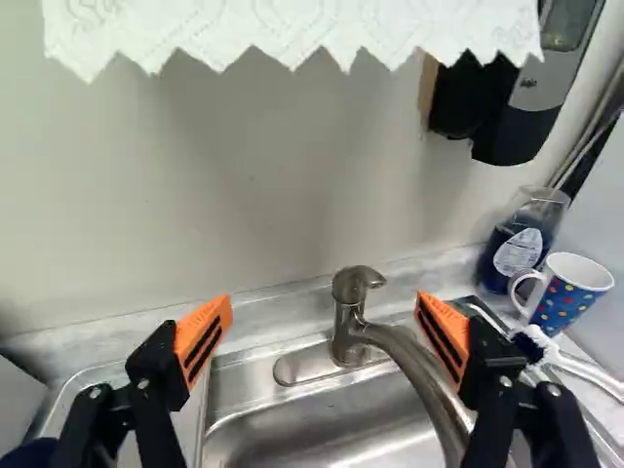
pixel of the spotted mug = (569,292)
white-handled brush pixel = (585,373)
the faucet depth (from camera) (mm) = 325
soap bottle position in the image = (518,245)
